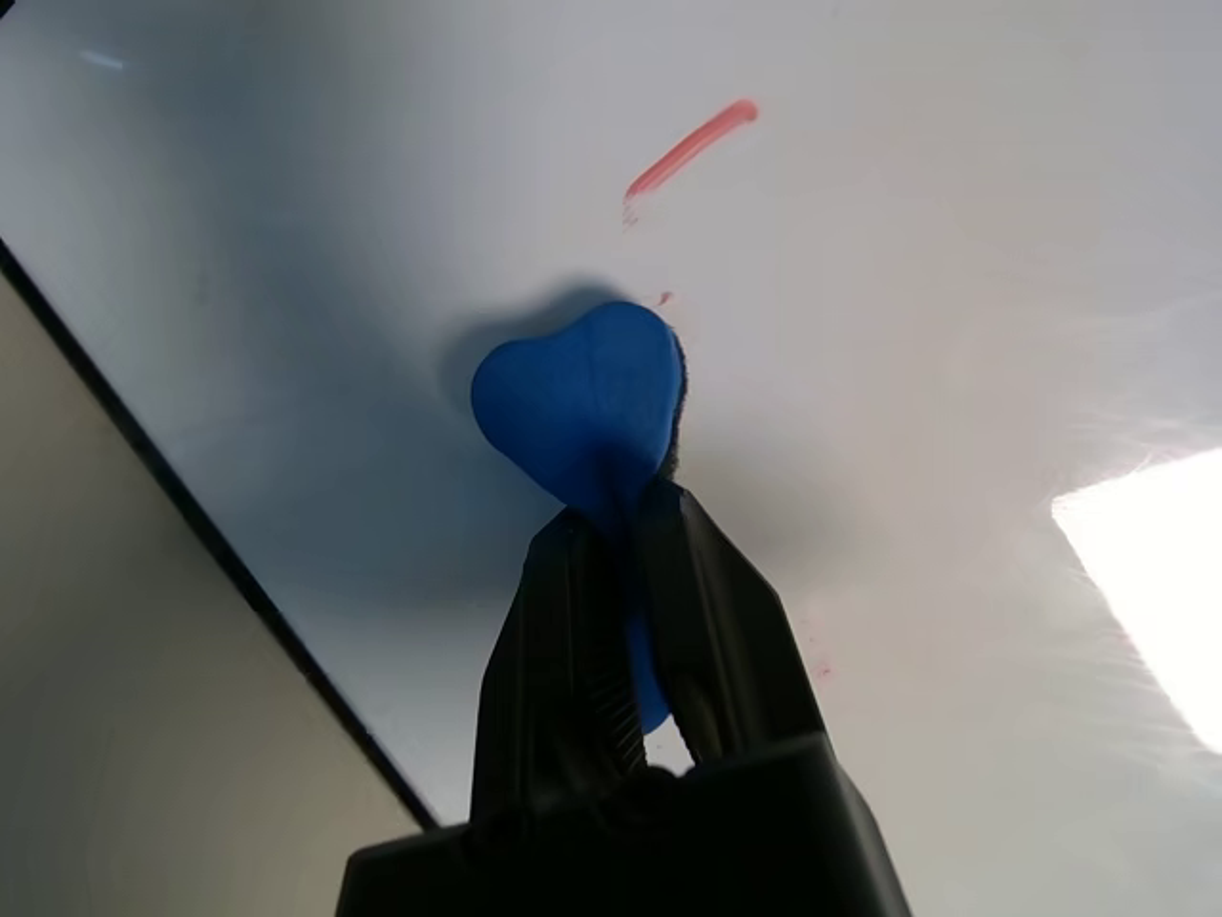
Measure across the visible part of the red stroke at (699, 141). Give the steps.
Actual size ≈ 2.6 cm
Opposite edges: (626, 193), (755, 103)
Size in pixels = √((755 - 626)² + (193 - 103)²) = 157 px
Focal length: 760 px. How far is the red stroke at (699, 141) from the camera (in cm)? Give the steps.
Depth = focal length · actual size / size in pixels = 760 · 2.6 / 157 = 12.6 cm
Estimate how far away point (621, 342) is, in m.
0.133
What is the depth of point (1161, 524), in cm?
13.9
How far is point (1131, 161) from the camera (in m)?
0.122
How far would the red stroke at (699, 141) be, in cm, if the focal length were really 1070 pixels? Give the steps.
Depth = focal length · actual size / size in pixels = 1070 · 2.6 / 157 = 17.7 cm
